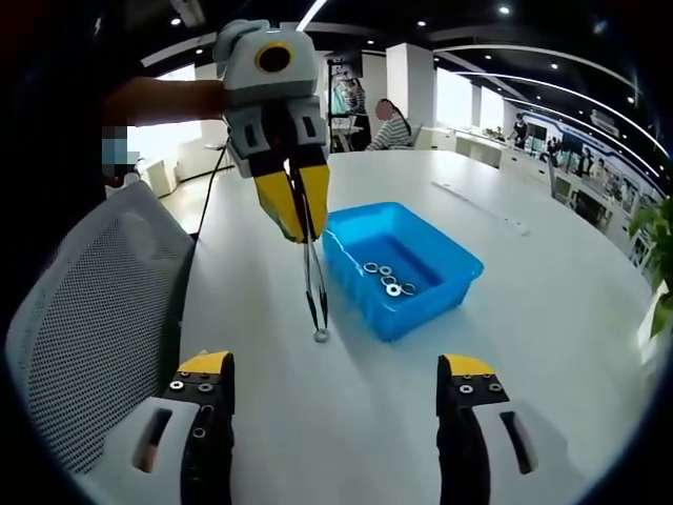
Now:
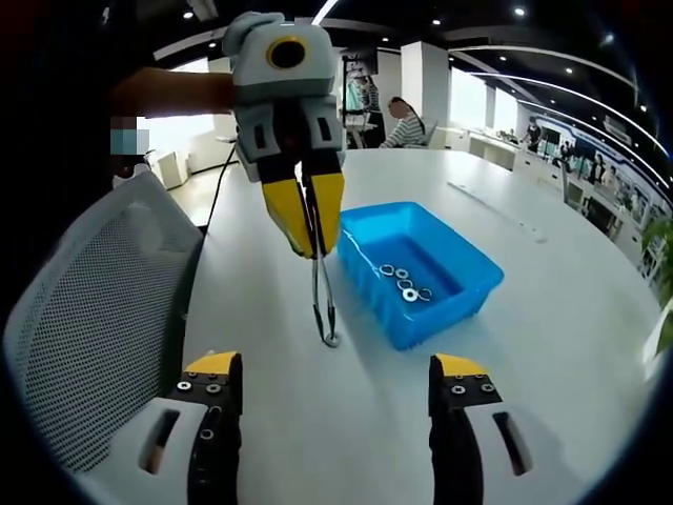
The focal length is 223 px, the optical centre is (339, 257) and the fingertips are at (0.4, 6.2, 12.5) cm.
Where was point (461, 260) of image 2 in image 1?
[442, 255]
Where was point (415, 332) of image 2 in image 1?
[399, 325]
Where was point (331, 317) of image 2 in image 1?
[324, 305]
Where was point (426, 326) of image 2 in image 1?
[409, 318]
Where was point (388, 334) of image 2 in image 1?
[373, 327]
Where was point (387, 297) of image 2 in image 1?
[371, 293]
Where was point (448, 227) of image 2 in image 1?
[430, 225]
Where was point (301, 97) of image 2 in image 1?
[287, 98]
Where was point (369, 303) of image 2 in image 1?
[354, 299]
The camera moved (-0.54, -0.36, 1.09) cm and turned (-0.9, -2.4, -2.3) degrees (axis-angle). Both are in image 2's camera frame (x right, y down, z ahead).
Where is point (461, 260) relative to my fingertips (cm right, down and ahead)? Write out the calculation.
In image 1: (442, 255)
Lens distortion: too large to triangulate
Depth ≈ 21.8 cm
Right of the camera ≈ 13.4 cm
Down from the camera ≈ 0.4 cm
From the fingertips = (right, down, depth) - fingertips = (13.4, 0.4, 21.8) - (0.4, 6.2, 12.5) = (13.0, -5.8, 9.3) cm
Between the fingers? no
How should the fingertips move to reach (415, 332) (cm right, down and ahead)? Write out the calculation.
In image 1: (399, 325)
Lens distortion: small
Corrected for the turn = (399, 325) rotated by (0.9, 2.4, 2.3) degrees = (406, 325)
Disparity in x = 406 - 415 = -9 px, too small to triangulate
Depth ≈ 15.4 cm
Right of the camera ≈ 5.8 cm
Down from the camera ≈ 5.7 cm
From the fingertips = (right, down, depth) - fingertips = (5.8, 5.7, 15.4) - (0.4, 6.2, 12.5) = (5.4, -0.5, 2.9) cm
Between the fingers? no
